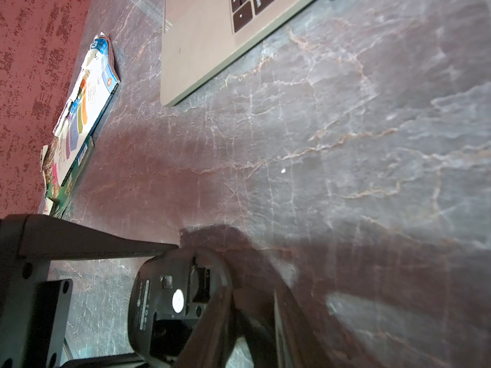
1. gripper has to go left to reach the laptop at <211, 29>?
Yes
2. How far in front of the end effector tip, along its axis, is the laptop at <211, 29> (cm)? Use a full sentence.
The remaining forward travel before the fingers are even with the laptop at <211, 29> is 13.9 centimeters.
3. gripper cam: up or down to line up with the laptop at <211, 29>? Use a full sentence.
In my own camera frame, to point at the laptop at <211, 29> I have to go up.
